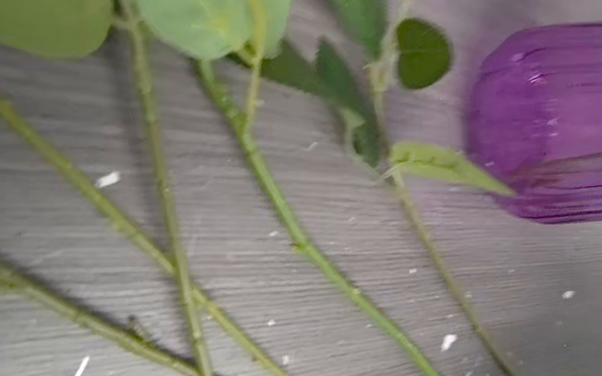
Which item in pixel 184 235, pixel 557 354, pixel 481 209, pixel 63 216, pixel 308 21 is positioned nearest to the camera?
pixel 63 216

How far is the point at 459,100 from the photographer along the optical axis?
0.28m

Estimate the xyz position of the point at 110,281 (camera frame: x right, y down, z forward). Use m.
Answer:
(-0.061, 0.029, 0.180)

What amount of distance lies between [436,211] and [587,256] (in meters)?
0.18

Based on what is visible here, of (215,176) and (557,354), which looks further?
(557,354)

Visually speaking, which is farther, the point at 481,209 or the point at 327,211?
the point at 481,209

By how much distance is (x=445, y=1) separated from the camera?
27.3 cm

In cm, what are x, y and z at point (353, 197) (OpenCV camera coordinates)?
(2.7, 0.4, 23.9)

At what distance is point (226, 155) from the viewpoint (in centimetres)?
20.3

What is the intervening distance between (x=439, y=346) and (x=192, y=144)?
0.17 m

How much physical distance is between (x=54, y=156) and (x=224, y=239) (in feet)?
0.21

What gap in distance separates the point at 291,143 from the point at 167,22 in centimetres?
7.3

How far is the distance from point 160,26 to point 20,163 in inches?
2.22

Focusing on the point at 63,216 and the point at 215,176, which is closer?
the point at 63,216

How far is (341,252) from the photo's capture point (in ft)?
0.77

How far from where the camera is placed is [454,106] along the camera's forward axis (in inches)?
11.03

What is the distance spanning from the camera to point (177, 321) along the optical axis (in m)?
0.19

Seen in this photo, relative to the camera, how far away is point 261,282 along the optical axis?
0.21m

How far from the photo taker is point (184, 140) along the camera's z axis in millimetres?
193

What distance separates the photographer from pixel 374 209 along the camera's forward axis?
0.25 m

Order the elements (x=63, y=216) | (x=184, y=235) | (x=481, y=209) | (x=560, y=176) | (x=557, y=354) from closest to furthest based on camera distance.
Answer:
(x=63, y=216)
(x=184, y=235)
(x=560, y=176)
(x=481, y=209)
(x=557, y=354)

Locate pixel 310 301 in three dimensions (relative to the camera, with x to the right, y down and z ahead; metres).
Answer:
(0.006, 0.046, 0.226)
